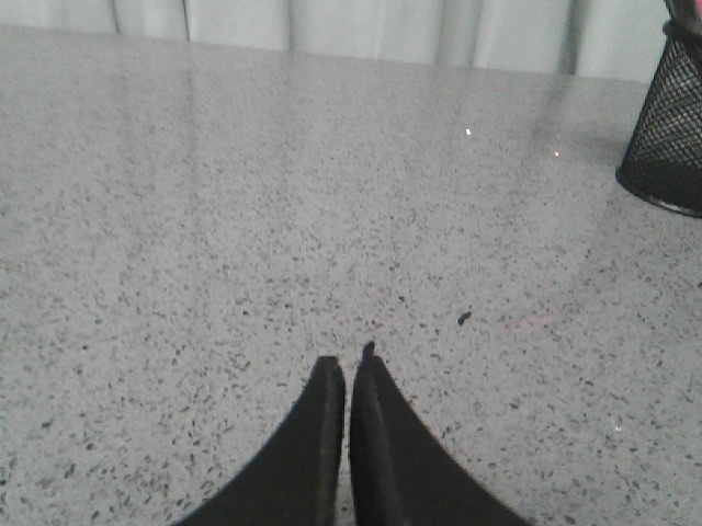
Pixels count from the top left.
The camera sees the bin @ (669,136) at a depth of 325 millimeters.
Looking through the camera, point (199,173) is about 321 millimeters away.
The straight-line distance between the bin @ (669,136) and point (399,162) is 161 millimeters.
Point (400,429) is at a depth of 84 millimeters.
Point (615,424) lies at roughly 183 millimeters from the camera.
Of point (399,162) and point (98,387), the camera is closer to point (98,387).
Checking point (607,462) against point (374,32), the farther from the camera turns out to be point (374,32).
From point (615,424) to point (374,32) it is 478 millimeters.
